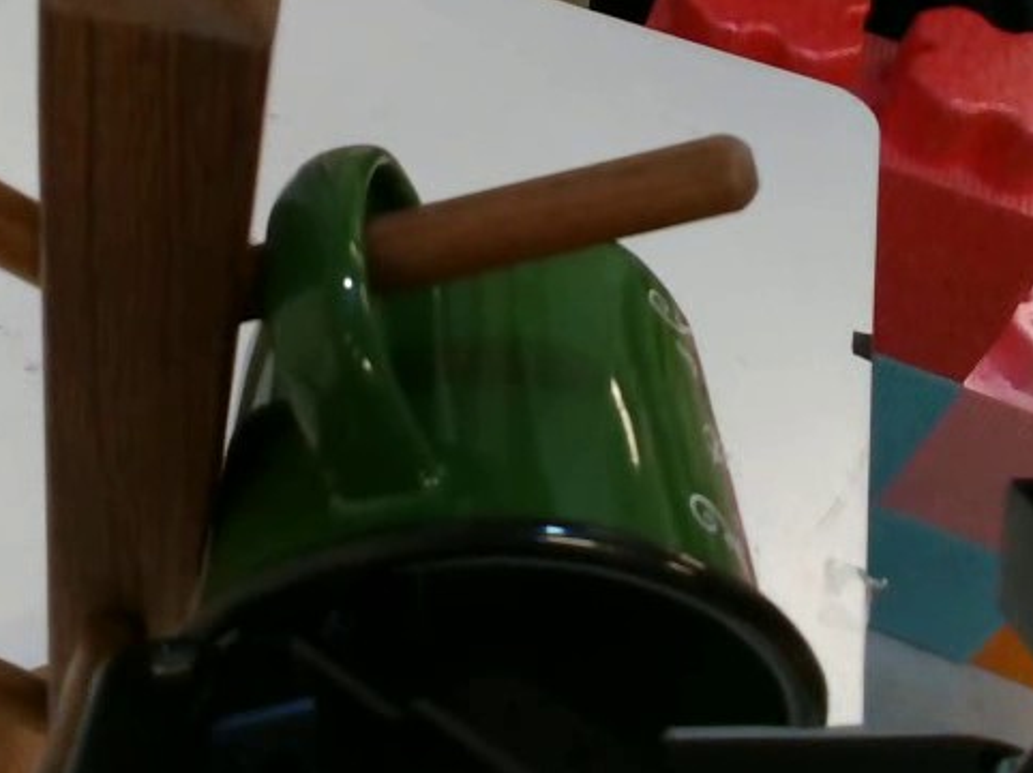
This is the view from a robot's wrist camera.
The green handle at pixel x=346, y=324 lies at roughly 14.6 centimetres from the camera.
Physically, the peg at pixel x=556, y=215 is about 4.5 centimetres in length.
